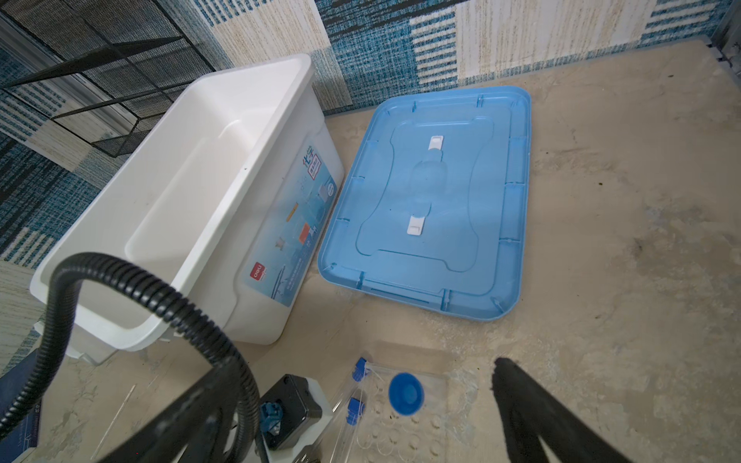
(1) How far and in which direction is the blue lid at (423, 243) from the gripper's fingertips? Give it as x, y, z in inches using camera axes x right, y down, z forward.
Solution: 2.9, -1.3, 9.3
